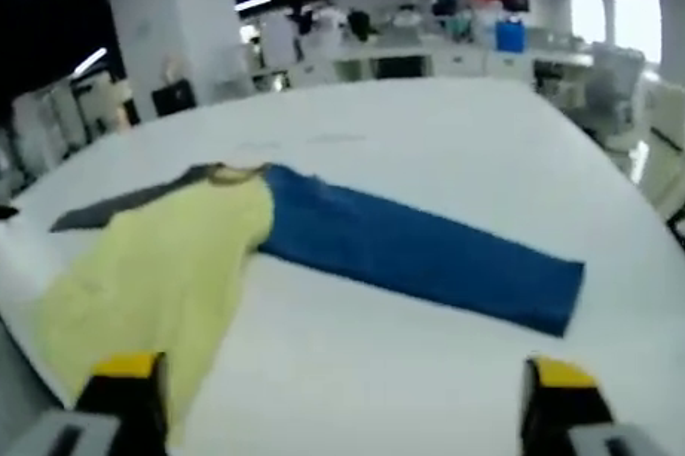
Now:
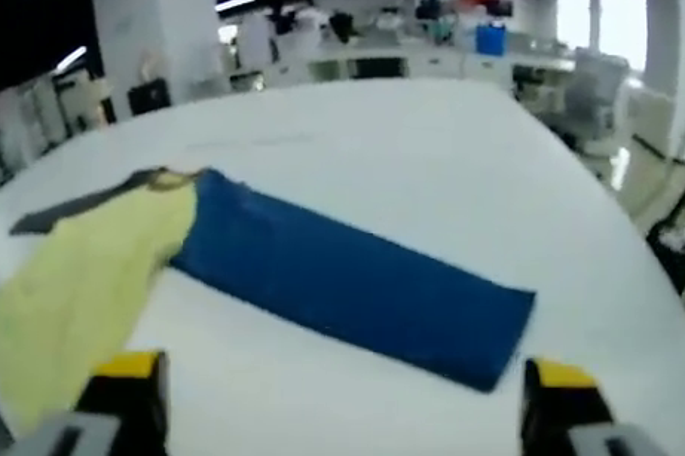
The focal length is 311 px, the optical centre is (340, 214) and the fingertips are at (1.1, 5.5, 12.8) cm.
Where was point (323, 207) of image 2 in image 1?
[396, 196]
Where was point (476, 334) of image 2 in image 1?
[539, 299]
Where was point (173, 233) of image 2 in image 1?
[254, 223]
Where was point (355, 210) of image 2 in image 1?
[425, 198]
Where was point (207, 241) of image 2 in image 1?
[294, 229]
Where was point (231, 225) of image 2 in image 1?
[314, 214]
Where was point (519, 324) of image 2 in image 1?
[573, 290]
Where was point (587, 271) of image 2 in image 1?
[620, 248]
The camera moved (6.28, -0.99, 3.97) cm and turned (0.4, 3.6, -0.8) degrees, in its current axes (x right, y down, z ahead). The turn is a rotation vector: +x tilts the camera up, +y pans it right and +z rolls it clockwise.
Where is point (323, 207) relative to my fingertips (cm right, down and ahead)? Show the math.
In image 1: (396, 196)
Lens distortion: small
Without the rotation = (396, 196) rotated by (-0.4, -3.6, 0.8) degrees = (376, 199)
Disparity in x = 376 - 323 = 53 px
Pixels from centre = 376 - 340 = 36 px
Depth = (focal length * move right - pixels from centre * move ahead) / disparity = (311 * 6.28 - 36 * 3.97) / 53 = (1953.08 - 142.92) / 53 = 1810.16 / 53 = 34.2 cm
Right of the camera = (x - centre x) * depth / focal length = (323 - 340) * 34.2 / 311 = -1.9 cm
Down from the camera = (y - centre y) * depth / focal length = (207 - 214) * 34.2 / 311 = -0.8 cm
From the fingertips = (right, down, depth) - fingertips = (-1.9, -0.8, 34.2) - (1.1, 5.5, 12.8) = (-3.0, -6.3, 21.4) cm
Would closing now pinch that exact spot? no
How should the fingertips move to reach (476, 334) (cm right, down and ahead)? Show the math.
In image 1: (539, 299)
Lens distortion: too large to triangulate
Estimated depth: about 18.0 cm
Right of the camera: about 8.9 cm
Down from the camera: about 7.9 cm
From the fingertips = (right, down, depth) - fingertips = (8.9, 7.9, 18.0) - (1.1, 5.5, 12.8) = (7.8, 2.4, 5.2) cm
Would closing now pinch that exact spot? no
